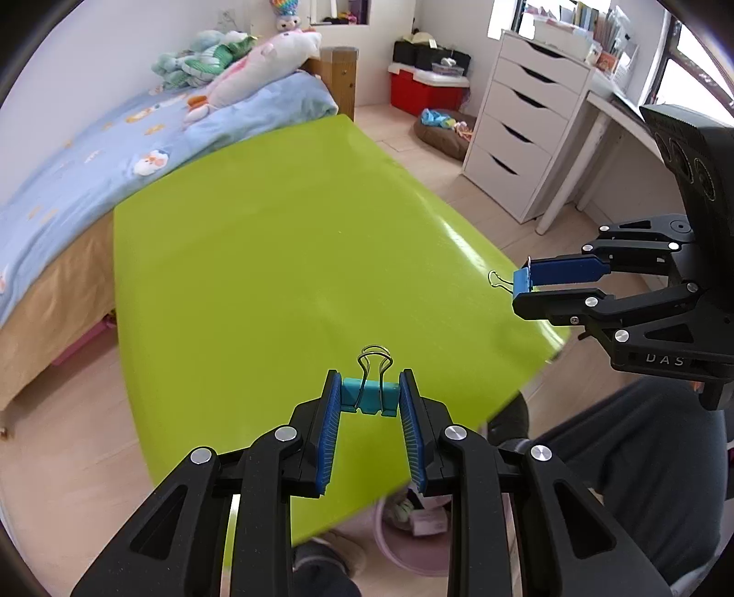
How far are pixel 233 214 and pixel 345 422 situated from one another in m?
0.29

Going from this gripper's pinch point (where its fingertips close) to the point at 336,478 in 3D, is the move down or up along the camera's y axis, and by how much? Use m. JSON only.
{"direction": "down", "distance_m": 0.094}

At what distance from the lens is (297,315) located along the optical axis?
0.848 feet

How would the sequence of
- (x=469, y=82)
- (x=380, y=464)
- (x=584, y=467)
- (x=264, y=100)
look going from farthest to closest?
(x=469, y=82) → (x=264, y=100) → (x=584, y=467) → (x=380, y=464)

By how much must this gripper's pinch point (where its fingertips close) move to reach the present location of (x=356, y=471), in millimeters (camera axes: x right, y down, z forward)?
(-11, 90, 64)

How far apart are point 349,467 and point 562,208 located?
1.42 meters

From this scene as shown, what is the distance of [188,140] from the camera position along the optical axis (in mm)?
386

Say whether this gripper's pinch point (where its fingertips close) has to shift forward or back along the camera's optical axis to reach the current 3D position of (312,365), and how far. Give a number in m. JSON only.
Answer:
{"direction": "forward", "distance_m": 0.105}

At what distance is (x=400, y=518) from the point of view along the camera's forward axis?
17.12 inches

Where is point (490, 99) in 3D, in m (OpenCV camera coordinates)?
(0.432, -0.760, 0.736)

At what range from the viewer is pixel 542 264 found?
151 mm

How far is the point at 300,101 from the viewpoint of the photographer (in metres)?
0.45

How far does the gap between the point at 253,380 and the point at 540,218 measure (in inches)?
46.78

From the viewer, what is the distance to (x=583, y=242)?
95.8cm

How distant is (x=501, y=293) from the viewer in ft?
0.95

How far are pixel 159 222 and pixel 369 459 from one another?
1.356 feet

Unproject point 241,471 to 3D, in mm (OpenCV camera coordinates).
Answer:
(-37, 46, 66)

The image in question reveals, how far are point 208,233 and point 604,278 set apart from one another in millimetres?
1305

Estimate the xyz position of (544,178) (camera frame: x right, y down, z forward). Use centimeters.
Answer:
(59.5, -45.3, 75.6)

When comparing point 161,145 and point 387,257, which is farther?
point 161,145

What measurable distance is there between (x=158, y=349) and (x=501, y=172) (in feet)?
3.72

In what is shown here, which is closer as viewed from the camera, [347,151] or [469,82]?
[347,151]

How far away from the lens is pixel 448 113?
4.017 ft

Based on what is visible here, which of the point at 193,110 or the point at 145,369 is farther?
the point at 193,110

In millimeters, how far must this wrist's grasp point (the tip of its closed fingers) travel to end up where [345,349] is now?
117

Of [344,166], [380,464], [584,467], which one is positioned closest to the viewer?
[380,464]

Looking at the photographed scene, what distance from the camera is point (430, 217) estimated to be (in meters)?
0.34
